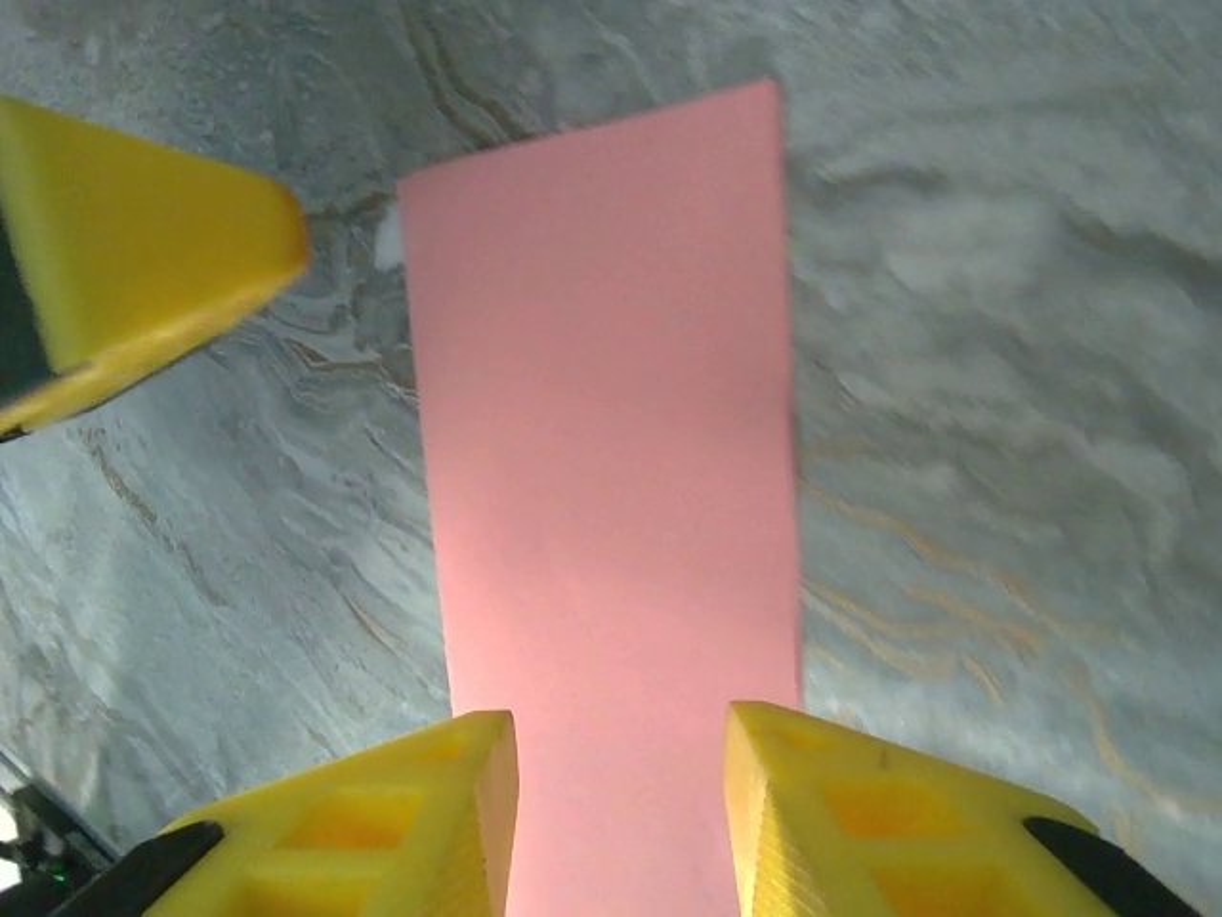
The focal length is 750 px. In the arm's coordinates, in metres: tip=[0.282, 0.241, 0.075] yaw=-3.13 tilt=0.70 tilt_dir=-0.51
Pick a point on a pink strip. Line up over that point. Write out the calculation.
Pink strip: pixel (602, 440)
Spot straight below the gripper: (806, 611)
Offset right in the image ≈ -0.047 m
Offset up in the image ≈ 0.032 m
Image right, in the arm's axes = (cos(yaw), sin(yaw)) = (cos(-3.13), sin(-3.13)) = (-1.000, -0.012)
Image up, in the arm's axes = (-sin(yaw), cos(yaw)) = (0.012, -1.000)
Move = offset right × image right + offset up × image up = -0.047 × (-1.000, -0.012) + 0.032 × (0.012, -1.000) = (0.047, -0.031) m
New position = tip + move = (0.282, 0.241) + (0.047, -0.031) = (0.329, 0.210) m
Length of the move = √(0.047² + (-0.031)²) = 0.056 m
Lined up before the move (within 0.02 m)? 0.056 ≥ 0.02, so no
